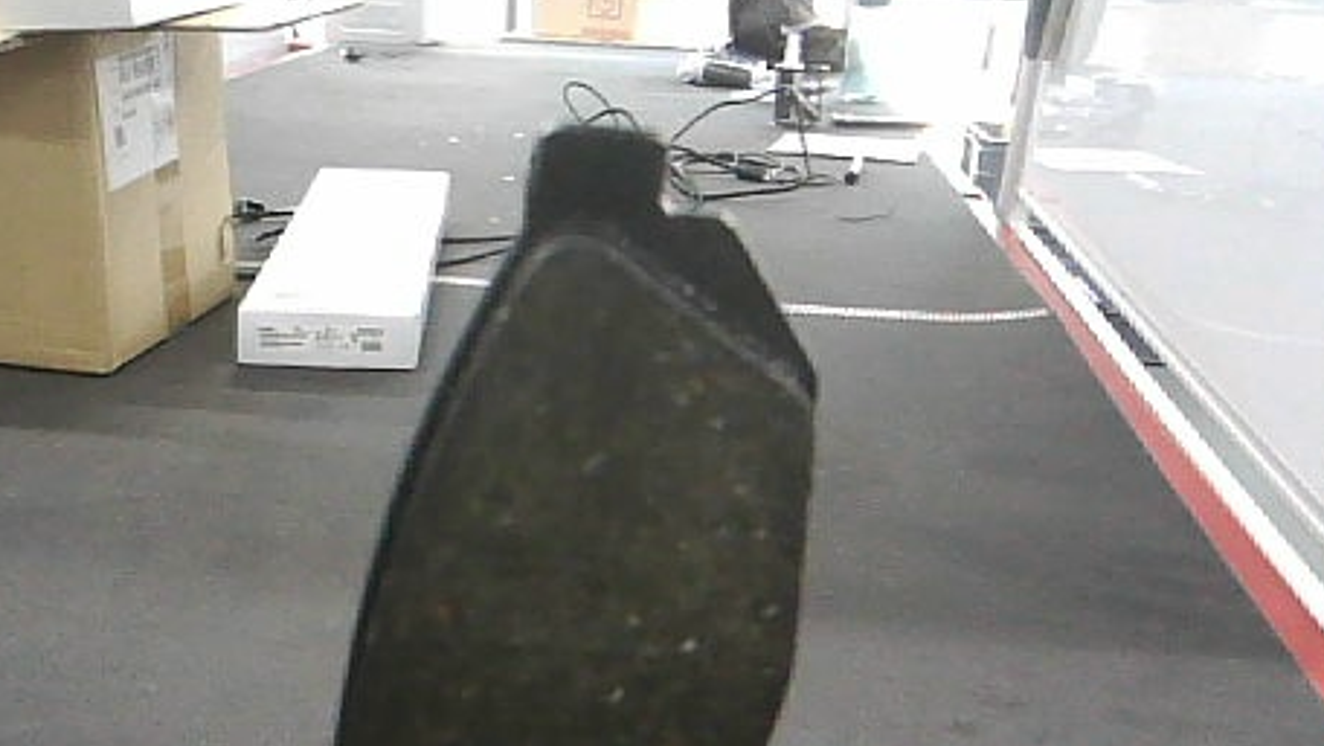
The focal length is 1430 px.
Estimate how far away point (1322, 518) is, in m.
0.84
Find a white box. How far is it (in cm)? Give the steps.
Location: (335, 297)
Opposite edges: (264, 265), (432, 272)
Size in the image = √((432 - 264)² + (272 - 265)²) = 168 px
Real size ≈ 14.2 cm
Distance from the camera = focal length · real size / size in the image = 1430 · 14.2 / 168 = 120.9 cm
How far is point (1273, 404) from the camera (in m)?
0.93
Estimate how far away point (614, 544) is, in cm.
11.0
